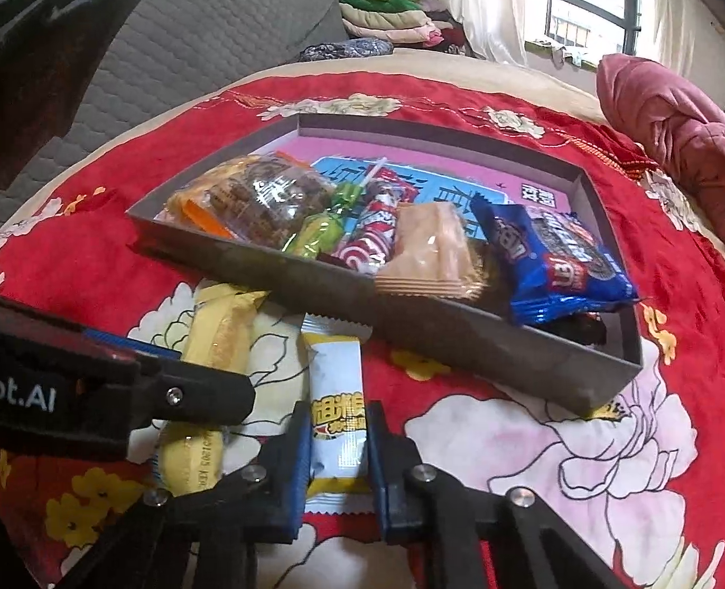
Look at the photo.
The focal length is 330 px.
> is the camera less than 70 centimeters away from the surface at <295, 117>
(yes/no)
yes
> The surface at <219, 488>: less than 3 centimeters from camera? (yes/no)
no
> distance from camera to the surface at <351, 305>?
13.3 centimeters
> Please estimate how far the surface at <219, 488> lies from the surface at <278, 54>.
127.9 centimeters
